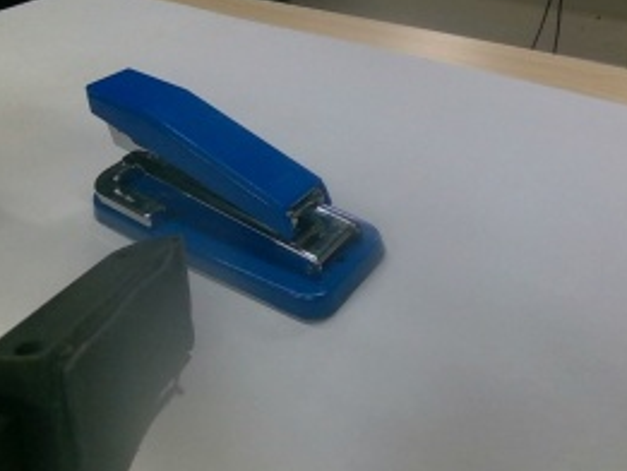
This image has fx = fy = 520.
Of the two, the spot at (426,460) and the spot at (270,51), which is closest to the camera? the spot at (426,460)
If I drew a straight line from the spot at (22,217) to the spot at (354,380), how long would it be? 18.0 centimetres
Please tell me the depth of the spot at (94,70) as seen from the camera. 38.2 centimetres
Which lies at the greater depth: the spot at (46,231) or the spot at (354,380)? the spot at (46,231)
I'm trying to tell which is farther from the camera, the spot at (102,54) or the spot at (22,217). the spot at (102,54)
